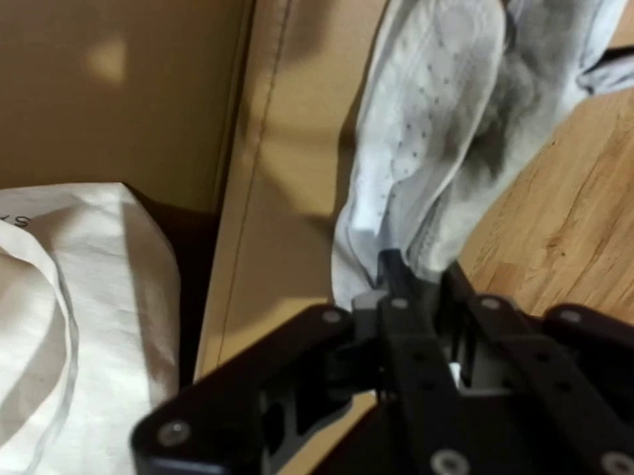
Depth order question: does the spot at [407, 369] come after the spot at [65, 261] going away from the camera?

No

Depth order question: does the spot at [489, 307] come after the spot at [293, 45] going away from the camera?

No

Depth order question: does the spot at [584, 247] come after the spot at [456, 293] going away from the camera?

Yes

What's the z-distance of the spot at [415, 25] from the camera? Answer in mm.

142 millimeters

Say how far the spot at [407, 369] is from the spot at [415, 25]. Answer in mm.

101 millimeters

